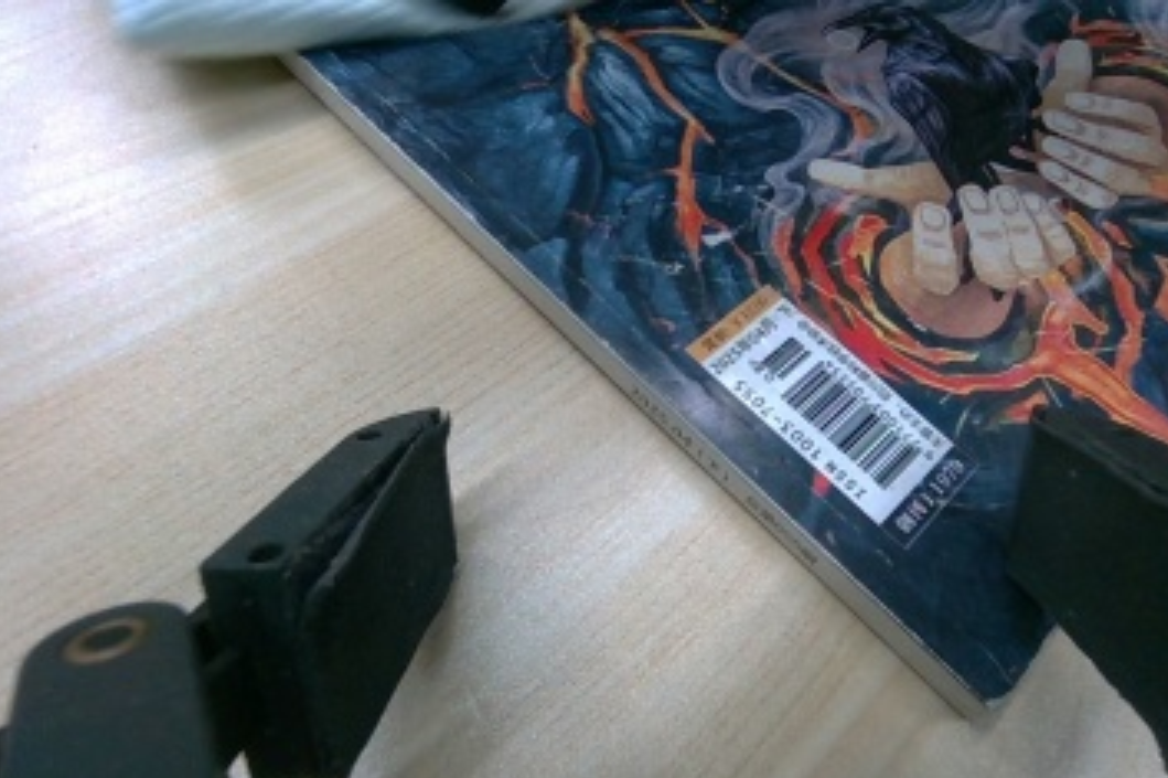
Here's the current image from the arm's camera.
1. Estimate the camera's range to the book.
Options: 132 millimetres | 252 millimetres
132 millimetres
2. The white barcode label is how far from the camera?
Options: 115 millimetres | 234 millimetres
115 millimetres
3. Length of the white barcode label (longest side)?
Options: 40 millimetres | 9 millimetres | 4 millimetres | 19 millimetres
40 millimetres
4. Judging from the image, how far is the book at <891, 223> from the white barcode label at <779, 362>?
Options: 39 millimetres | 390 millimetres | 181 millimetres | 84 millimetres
39 millimetres
